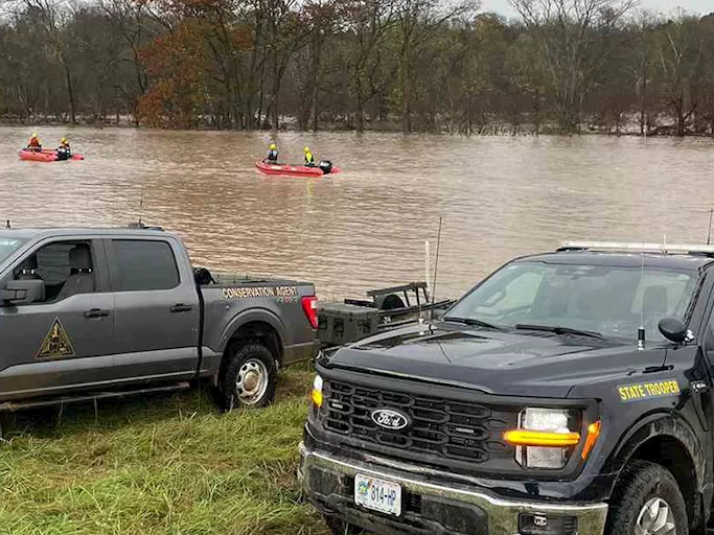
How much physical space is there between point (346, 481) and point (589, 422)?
126 cm

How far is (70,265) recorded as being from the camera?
27.7 ft

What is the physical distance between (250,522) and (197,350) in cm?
333

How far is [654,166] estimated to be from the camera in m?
51.6

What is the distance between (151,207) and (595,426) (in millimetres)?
27594

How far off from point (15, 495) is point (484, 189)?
33467 mm

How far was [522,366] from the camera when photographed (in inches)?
193

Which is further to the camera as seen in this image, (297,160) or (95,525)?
(297,160)

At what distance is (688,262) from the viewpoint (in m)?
6.06

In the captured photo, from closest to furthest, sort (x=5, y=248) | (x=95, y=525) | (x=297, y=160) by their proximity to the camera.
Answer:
(x=95, y=525)
(x=5, y=248)
(x=297, y=160)

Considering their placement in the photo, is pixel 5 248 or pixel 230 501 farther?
pixel 5 248

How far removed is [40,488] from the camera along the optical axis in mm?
6439

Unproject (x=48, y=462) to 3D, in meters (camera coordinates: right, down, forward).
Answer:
(-2.22, 1.40, 7.24)

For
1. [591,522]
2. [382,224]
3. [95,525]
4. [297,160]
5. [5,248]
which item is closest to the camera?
[591,522]

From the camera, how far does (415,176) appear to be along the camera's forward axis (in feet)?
148

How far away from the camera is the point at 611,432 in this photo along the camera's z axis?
474 cm

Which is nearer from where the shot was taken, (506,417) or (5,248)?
(506,417)

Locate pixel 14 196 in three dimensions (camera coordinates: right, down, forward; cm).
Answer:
(-1170, -241, 3396)

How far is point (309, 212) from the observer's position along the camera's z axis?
99.0 feet

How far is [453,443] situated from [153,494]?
235 centimetres

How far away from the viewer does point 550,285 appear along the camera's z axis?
6285mm

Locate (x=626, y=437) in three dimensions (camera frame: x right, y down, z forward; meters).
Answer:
(1.25, 0.79, 4.80)

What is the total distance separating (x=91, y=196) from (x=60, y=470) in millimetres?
28999
